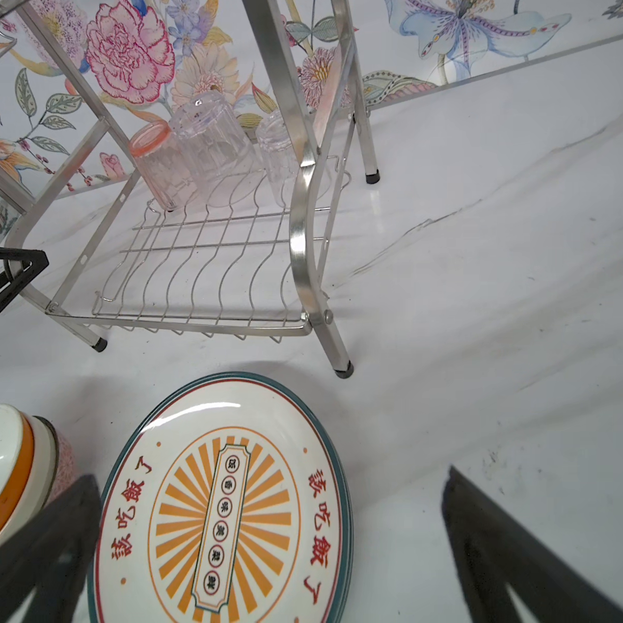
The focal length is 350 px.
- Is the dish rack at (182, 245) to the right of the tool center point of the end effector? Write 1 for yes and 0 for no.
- 0
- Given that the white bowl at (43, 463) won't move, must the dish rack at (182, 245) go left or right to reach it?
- left
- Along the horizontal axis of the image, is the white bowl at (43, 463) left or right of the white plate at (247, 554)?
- left
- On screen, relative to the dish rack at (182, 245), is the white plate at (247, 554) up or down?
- down
